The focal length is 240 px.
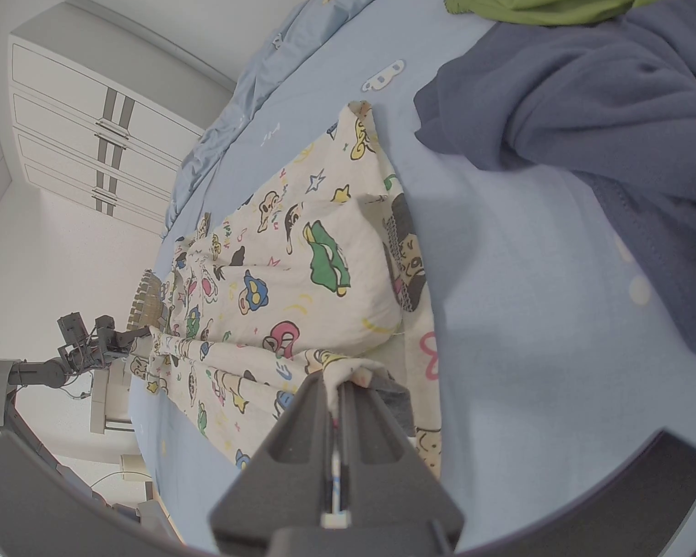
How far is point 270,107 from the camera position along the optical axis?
0.40m

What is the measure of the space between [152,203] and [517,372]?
2.27 m

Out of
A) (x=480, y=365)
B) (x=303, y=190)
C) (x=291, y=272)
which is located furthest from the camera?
(x=303, y=190)

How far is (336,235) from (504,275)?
0.243ft

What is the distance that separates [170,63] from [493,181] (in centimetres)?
184.0

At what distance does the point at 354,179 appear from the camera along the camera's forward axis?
0.527 ft

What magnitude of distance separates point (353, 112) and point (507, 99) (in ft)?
0.42

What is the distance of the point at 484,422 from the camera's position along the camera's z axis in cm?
8.1

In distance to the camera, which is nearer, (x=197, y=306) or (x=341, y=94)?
(x=341, y=94)

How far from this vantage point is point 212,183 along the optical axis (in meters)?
0.54

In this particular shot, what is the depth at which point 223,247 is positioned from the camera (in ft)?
0.99

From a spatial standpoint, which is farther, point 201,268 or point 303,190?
point 201,268

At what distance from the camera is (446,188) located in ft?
0.39

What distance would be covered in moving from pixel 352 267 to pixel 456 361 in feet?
0.20

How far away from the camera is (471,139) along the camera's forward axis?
89mm

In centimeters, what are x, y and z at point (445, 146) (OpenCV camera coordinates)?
(5.5, -7.0, 11.3)

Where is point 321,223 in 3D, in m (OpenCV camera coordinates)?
(-0.012, -0.025, 0.107)

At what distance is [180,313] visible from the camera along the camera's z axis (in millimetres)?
354

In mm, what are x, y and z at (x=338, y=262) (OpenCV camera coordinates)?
(-5, -8, 123)

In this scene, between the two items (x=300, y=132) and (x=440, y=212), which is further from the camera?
(x=300, y=132)

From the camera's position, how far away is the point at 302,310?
15.3 cm

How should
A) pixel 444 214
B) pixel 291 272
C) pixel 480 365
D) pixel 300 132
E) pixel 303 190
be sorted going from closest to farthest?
pixel 480 365 → pixel 444 214 → pixel 291 272 → pixel 303 190 → pixel 300 132
